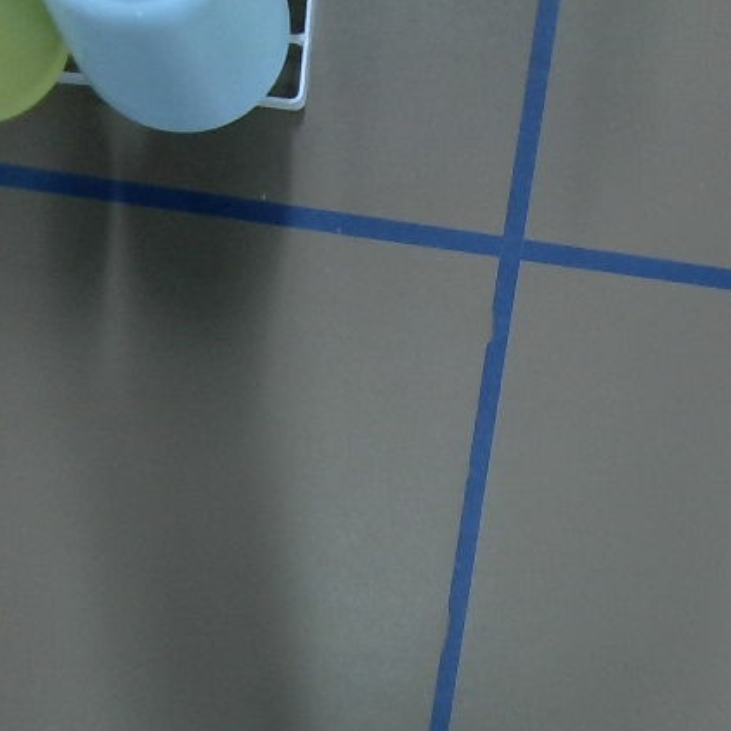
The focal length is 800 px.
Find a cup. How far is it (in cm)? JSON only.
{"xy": [182, 58], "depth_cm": 23.0}
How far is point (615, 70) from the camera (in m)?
0.370
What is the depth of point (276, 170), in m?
0.365
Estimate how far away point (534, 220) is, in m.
0.378
